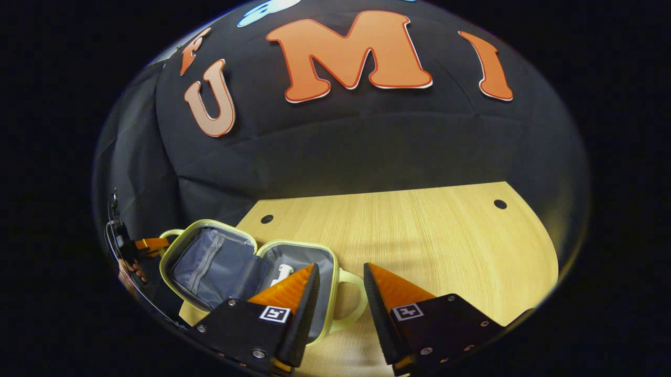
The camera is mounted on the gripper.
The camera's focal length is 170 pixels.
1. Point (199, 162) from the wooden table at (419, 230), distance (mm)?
approx. 814 mm
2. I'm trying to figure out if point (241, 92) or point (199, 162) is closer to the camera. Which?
point (241, 92)
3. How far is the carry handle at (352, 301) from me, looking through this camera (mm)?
approx. 268 mm
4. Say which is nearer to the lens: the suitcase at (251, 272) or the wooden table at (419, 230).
the suitcase
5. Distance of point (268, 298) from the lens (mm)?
approx. 82 mm
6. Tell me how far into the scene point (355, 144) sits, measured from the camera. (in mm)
approx. 413 mm
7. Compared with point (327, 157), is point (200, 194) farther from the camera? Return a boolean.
true
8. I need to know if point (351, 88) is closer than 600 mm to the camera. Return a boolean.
true
